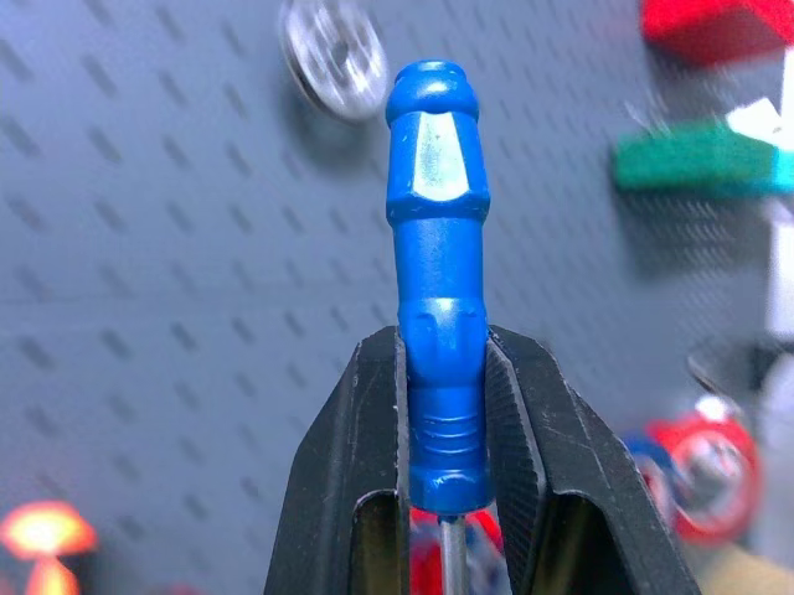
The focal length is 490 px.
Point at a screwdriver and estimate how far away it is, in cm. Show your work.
Location: (436, 247)
Edge pixels: (400, 328), (487, 327)
Size in the image = sqrt((487 - 400)^2 + (328 - 327)^2) = 87 px
True size ≈ 1.7 cm
Distance = focal length * true size / size in the image = 490 * 1.7 / 87 = 9.6 cm
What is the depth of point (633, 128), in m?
0.47
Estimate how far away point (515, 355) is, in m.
0.09
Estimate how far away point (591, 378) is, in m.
0.47
